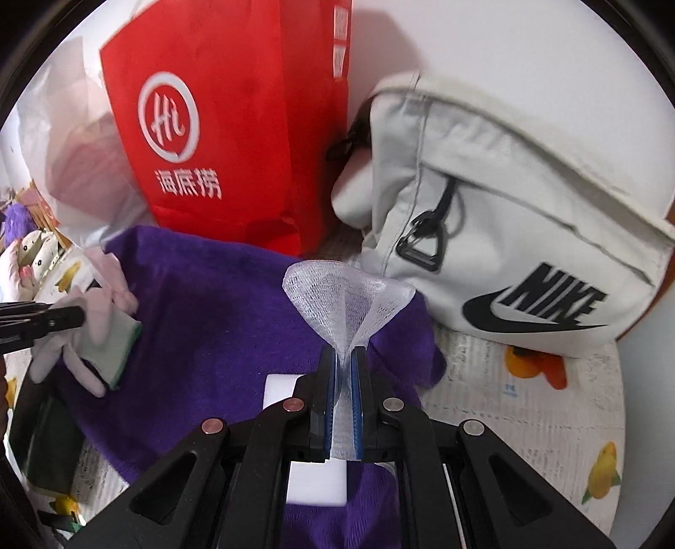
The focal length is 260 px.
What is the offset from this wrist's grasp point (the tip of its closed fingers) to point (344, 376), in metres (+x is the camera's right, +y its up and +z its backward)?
(0.000, -0.007, 0.009)

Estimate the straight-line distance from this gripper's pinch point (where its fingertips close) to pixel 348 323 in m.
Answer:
0.019

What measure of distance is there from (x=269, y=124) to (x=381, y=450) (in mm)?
176

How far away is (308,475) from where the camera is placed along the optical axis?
0.112m

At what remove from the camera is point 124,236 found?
22.4cm

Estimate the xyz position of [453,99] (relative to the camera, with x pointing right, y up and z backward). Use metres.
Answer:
(0.063, 0.106, -0.109)

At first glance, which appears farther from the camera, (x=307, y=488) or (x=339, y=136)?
(x=339, y=136)

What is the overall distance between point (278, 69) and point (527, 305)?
0.221m

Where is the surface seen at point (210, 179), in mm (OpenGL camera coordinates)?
(-107, 87, -179)

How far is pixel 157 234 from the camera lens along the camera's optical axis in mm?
231

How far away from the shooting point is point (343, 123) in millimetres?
206

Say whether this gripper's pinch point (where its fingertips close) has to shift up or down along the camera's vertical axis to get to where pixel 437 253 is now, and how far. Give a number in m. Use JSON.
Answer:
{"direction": "up", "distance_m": 0.058}

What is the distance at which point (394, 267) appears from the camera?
185 millimetres

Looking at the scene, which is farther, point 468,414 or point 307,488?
point 468,414

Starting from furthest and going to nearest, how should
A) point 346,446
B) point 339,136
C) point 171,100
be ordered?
1. point 339,136
2. point 171,100
3. point 346,446

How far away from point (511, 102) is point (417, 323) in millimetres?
160

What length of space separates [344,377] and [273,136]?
15.0cm

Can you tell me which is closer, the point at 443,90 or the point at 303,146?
the point at 443,90

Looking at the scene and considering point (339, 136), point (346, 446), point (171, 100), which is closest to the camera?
point (346, 446)

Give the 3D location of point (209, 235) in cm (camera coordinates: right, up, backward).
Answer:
(-13.3, 5.1, -23.3)

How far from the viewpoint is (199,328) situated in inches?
7.81

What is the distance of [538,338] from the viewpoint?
0.167 m

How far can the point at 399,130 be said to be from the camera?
13.9 cm

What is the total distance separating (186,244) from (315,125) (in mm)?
167

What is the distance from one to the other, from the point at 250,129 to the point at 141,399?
0.735ft

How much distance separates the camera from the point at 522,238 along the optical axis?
0.425 ft

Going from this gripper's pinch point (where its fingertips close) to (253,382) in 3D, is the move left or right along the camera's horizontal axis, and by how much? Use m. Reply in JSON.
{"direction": "left", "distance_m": 0.066}
